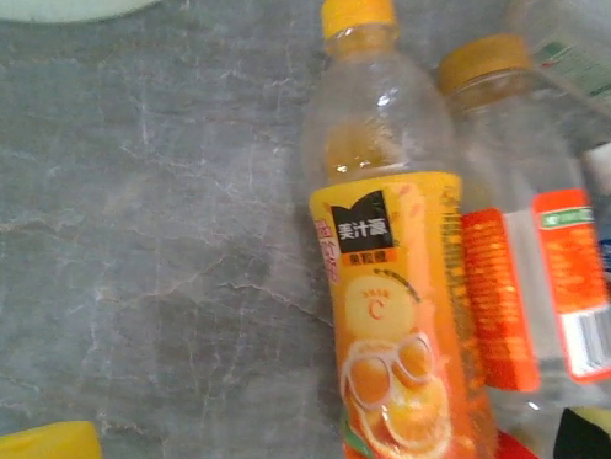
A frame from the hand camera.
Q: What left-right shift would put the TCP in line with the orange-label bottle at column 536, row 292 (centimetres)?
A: 8 cm to the right
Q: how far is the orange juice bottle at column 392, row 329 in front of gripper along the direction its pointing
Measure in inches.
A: 3 in
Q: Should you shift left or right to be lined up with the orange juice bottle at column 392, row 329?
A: right
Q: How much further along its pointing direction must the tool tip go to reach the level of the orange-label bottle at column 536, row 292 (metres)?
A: 0.10 m
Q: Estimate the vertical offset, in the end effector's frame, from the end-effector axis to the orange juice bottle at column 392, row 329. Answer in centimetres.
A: 3 cm down
